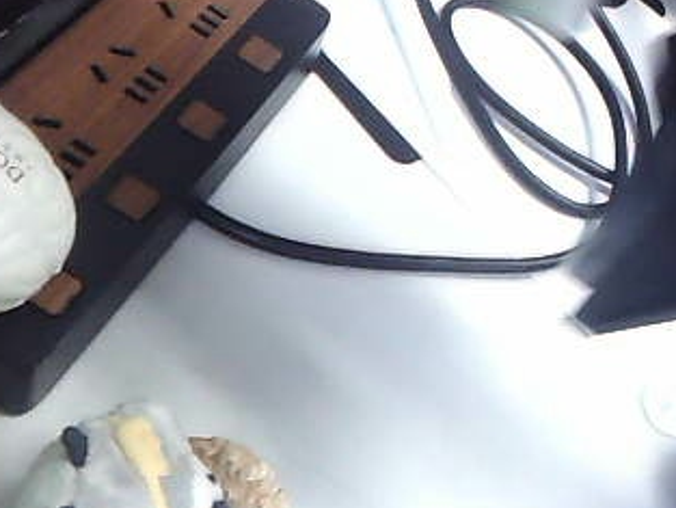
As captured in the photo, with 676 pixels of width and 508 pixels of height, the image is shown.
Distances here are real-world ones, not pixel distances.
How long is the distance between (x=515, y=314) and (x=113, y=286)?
17.2cm

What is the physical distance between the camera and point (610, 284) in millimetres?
281

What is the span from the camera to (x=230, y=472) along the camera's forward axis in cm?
29.4

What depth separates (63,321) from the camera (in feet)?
0.992

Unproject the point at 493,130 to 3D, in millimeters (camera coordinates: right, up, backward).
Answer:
(73, 58, -455)

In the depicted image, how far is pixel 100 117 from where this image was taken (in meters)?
0.342

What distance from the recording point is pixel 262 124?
389mm

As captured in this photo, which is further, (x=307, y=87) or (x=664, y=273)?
(x=307, y=87)

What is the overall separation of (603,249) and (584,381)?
0.132 m

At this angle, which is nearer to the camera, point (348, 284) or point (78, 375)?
point (78, 375)

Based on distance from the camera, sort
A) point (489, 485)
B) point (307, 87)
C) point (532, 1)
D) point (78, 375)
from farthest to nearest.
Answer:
point (307, 87) → point (489, 485) → point (78, 375) → point (532, 1)

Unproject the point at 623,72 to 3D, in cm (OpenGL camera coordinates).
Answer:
(15.2, 9.7, -50.9)

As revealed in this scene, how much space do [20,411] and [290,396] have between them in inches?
3.48

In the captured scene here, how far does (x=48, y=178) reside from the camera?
28.2cm

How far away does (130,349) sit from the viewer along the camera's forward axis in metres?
0.342

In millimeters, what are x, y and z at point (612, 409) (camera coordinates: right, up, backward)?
(114, -65, -401)

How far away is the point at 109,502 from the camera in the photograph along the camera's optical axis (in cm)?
25.1

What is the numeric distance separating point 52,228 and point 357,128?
180mm

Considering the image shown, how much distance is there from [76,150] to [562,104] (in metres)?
0.258

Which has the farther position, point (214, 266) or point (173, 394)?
point (214, 266)

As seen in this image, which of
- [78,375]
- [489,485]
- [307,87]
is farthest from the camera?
[307,87]

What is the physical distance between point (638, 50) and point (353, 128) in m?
0.203

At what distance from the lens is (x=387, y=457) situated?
0.354 metres
